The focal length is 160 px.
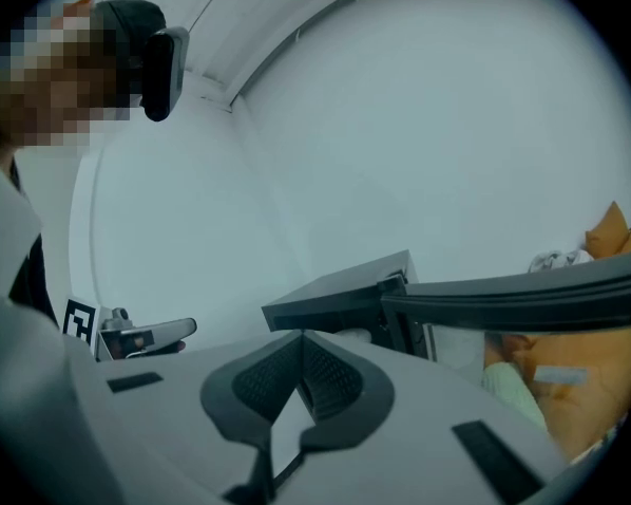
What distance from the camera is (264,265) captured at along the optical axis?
877mm

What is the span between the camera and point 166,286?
469mm

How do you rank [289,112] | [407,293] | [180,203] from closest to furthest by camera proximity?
[407,293]
[180,203]
[289,112]

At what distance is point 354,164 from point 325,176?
153mm

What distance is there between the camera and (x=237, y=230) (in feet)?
2.66

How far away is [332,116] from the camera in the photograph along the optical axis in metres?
0.65

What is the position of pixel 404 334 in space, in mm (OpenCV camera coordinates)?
(110, 100, 170)

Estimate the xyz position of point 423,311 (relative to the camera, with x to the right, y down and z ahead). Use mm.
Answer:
(114, 61, 146)

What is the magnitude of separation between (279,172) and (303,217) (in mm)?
331

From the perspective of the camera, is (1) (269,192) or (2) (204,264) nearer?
(2) (204,264)

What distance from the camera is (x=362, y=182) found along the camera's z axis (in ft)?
2.15

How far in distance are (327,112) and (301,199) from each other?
0.48 m

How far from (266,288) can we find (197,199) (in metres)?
0.60

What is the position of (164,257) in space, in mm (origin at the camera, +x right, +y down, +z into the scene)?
(-607, 18, 491)

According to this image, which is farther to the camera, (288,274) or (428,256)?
(288,274)

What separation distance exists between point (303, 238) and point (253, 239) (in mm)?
286

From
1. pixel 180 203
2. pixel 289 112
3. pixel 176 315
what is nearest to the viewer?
pixel 176 315

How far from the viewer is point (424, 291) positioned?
0.16 m

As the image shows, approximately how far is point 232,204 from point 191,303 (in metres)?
0.57

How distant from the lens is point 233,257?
0.75m

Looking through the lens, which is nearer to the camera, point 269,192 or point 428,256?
point 428,256

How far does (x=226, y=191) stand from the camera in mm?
815

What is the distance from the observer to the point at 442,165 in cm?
46.7
